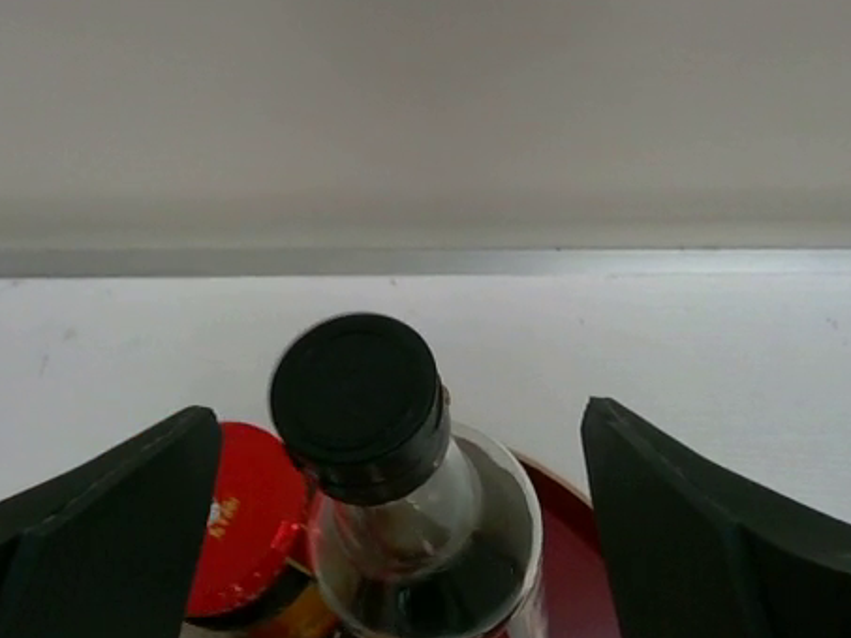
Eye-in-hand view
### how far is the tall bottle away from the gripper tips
3.2 cm.

